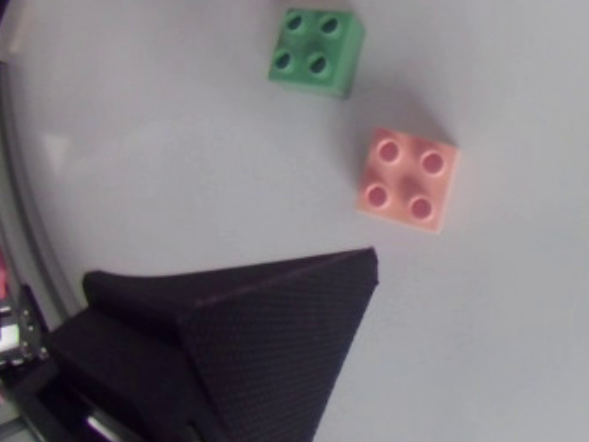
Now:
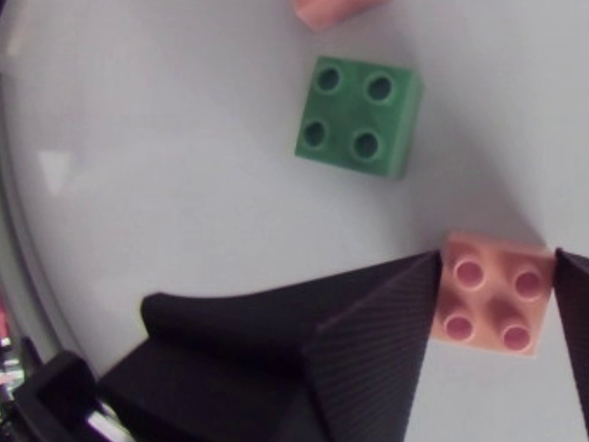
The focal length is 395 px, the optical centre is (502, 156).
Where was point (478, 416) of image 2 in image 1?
[408, 307]
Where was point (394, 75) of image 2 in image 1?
[340, 16]
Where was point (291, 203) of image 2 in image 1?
[264, 125]
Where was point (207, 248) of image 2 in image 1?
[195, 170]
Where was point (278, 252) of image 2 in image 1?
[251, 165]
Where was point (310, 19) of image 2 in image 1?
out of view
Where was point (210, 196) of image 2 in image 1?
[201, 127]
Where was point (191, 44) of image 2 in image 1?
[191, 13]
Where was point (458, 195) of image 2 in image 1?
[388, 108]
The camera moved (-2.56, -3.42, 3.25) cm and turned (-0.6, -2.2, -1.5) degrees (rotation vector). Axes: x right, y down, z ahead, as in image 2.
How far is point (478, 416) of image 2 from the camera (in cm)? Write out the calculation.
Match in image 1: (408, 307)
Lens distortion: too large to triangulate
Depth by eye ~ 11.8 cm
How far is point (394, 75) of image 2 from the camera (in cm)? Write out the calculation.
Match in image 1: (340, 16)
Lens distortion: too large to triangulate
Depth by eye ~ 10.5 cm
